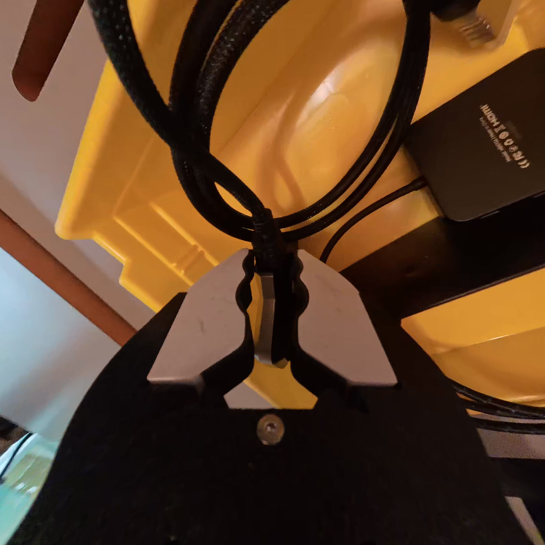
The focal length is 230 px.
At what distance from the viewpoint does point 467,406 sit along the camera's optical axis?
0.575 ft

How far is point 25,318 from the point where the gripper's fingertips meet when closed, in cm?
44.4

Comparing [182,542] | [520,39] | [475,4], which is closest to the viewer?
[182,542]

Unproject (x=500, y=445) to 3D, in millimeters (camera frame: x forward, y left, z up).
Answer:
(280, -278, -212)

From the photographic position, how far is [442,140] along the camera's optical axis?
0.383 feet

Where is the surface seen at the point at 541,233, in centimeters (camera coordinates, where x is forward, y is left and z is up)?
(9.4, -11.1, 1.6)

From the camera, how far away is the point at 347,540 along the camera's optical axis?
36mm

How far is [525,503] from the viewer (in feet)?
1.098

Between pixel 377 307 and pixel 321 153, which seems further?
pixel 321 153

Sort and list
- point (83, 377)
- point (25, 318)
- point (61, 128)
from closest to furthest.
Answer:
1. point (61, 128)
2. point (25, 318)
3. point (83, 377)

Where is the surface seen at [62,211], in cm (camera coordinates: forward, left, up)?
(9.9, 9.1, 2.7)

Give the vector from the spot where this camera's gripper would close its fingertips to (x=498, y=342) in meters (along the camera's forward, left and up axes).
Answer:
(0.050, -0.192, -0.070)

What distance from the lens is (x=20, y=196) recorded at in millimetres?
243

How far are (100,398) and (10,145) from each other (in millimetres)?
290

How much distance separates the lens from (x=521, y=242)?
97mm

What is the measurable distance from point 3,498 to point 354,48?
20.173 ft

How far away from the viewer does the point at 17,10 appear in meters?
0.151

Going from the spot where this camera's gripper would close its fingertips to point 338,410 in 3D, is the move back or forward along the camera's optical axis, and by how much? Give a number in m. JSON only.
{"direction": "back", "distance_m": 0.091}

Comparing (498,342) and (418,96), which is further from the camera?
(498,342)

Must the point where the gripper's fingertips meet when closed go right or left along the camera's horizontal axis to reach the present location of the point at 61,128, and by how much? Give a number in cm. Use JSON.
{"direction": "left", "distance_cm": 17.4}

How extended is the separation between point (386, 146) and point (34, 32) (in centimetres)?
24.8

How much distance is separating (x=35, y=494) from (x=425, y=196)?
236.05 inches

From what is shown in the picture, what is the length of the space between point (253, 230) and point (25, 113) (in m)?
0.237

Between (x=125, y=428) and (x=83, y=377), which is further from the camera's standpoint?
(x=83, y=377)

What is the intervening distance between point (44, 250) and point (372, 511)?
39.8cm

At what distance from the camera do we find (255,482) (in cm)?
4.2

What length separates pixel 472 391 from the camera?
164mm
